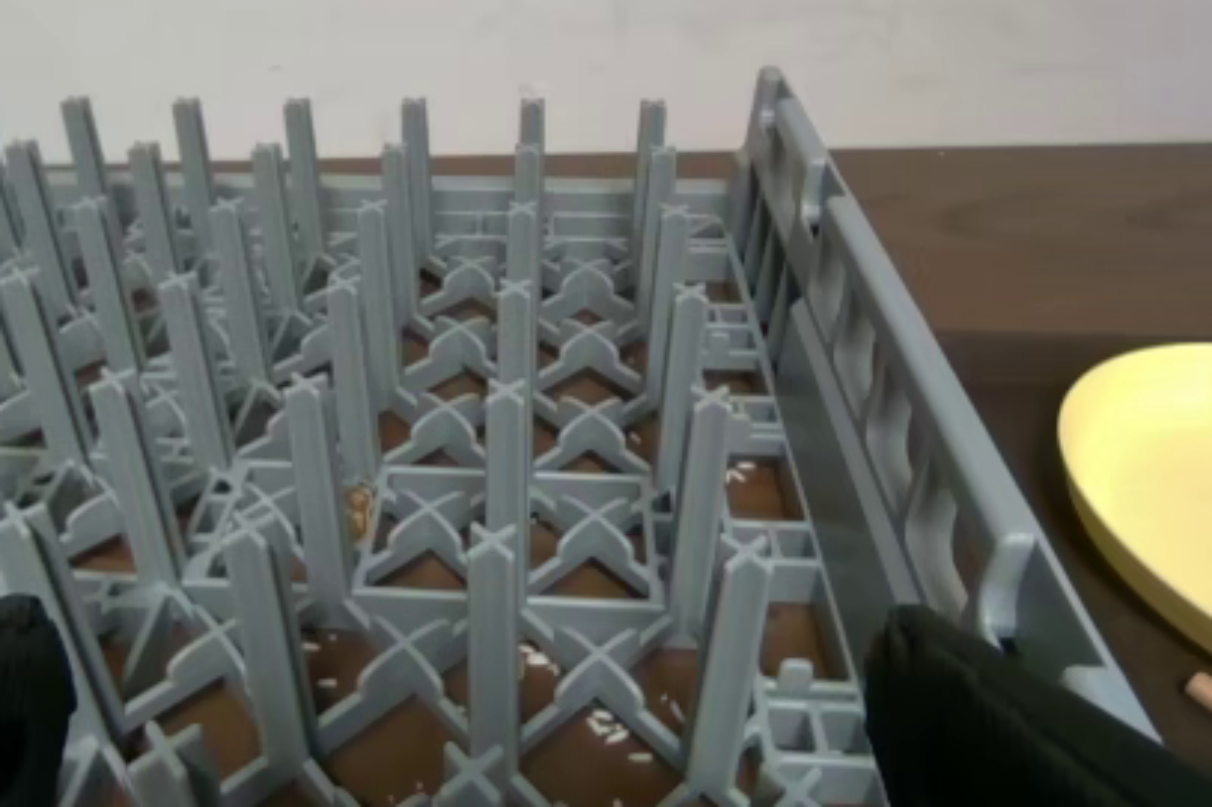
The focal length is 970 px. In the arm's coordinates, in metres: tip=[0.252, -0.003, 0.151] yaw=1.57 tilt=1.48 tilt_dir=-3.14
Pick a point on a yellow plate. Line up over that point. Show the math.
Yellow plate: pixel (1210, 528)
Where the gripper would land: below the picture
Offset right in the picture ≈ 0.247 m
Offset up in the picture ≈ 0.173 m
Picture right, in the arm's axes = (cos(yaw), sin(yaw)) = (cos(1.57), sin(1.57)) = (0.001, 1.000)
Picture up, in the arm's axes = (-sin(yaw), cos(yaw)) = (-1.000, 0.001)
Move = offset right × picture right + offset up × picture up = 0.247 × (0.001, 1.000) + 0.173 × (-1.000, 0.001) = (-0.173, 0.247) m
Goal = tip + move = (0.252, -0.003) + (-0.173, 0.247) = (0.079, 0.244) m
Distance to move = √((-0.173)² + 0.247²) = 0.302 m
Lined up before moving (within 0.02 m)? 0.302 ≥ 0.02, so no
